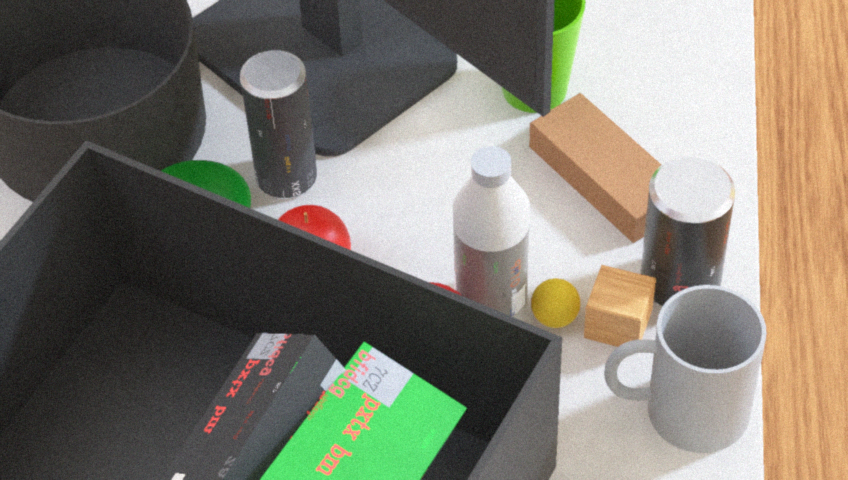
Input: in the picture how much farther away the can @ (x=279, y=123) is than the surface at (x=294, y=413)
Measure in m. Leave out the unit.
Output: 0.28
Input: Give me the depth of the box @ (x=597, y=161). Measure in m. Leave out the unit.
Output: 1.57
Input: From where this photo was taken, how far away is the bottle @ (x=492, y=235), in m? Leave out the unit.
Output: 1.41
Input: Is the mug @ (x=693, y=392) less than 3.4m from the camera? True or false?
Output: true
Input: What's the as-the-crow-flies distance from the bottle @ (x=492, y=235) to the box @ (x=597, y=161), in m? Leave out the unit.
Output: 0.20
